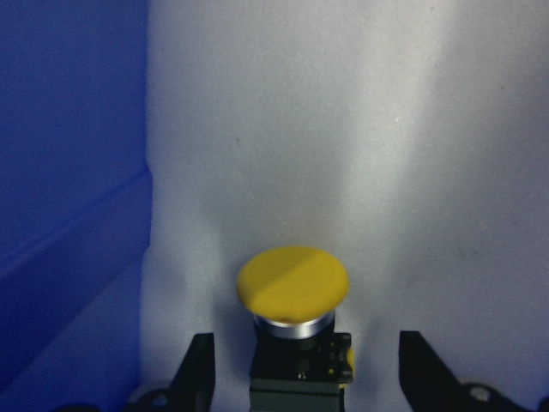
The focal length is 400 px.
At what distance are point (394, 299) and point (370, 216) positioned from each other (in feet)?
0.120

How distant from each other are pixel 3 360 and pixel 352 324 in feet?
0.393

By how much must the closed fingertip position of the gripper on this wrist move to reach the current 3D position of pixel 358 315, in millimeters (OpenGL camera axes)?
(22, 13, -1)

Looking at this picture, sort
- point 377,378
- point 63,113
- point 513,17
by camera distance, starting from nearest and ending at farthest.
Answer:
point 63,113, point 513,17, point 377,378

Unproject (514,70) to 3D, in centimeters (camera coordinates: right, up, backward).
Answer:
(7.5, 4.2, -12.4)

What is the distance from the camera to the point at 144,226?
0.151 m

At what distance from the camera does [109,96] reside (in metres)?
0.115

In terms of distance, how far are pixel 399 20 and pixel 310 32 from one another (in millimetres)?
28

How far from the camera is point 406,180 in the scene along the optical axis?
14.1 cm

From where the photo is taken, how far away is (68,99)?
0.096 m

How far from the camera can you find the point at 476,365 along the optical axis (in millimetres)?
162

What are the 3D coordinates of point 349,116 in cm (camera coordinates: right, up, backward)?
(2.5, 3.0, -13.6)

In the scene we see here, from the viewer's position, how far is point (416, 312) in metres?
0.158

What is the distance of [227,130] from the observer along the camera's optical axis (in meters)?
0.141

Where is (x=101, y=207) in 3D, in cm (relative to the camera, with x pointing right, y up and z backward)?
(-5.1, 0.0, -11.8)

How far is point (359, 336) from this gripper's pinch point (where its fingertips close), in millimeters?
24

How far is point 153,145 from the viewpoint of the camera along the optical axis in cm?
14.5

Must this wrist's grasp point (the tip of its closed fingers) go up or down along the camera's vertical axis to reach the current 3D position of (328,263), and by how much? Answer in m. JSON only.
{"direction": "up", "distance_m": 0.037}

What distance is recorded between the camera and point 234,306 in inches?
6.55

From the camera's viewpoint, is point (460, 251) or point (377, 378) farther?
point (377, 378)

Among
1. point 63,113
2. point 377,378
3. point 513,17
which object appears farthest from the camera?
point 377,378

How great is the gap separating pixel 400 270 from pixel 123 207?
0.103 metres

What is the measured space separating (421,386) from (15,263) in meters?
0.119

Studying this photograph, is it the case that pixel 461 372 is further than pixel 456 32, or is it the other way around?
pixel 461 372

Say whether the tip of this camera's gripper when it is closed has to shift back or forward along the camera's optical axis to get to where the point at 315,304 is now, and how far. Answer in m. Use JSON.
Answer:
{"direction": "back", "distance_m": 0.031}

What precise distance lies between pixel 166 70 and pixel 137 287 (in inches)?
3.39

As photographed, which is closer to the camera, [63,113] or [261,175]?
[63,113]
